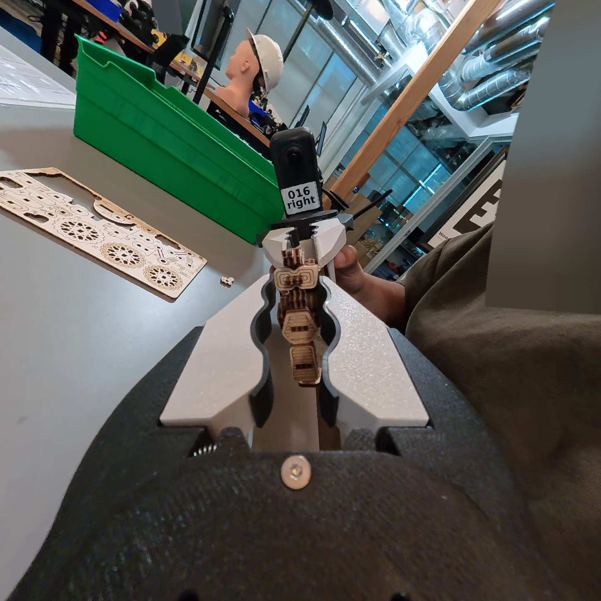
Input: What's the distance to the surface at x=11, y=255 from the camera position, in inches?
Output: 6.5
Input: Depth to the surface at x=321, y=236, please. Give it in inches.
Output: 6.8
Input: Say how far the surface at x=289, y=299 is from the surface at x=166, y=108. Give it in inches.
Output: 12.8
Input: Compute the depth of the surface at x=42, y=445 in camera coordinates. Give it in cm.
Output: 11.3
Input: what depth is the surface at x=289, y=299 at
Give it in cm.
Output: 13.9
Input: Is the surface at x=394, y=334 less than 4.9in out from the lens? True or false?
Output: true
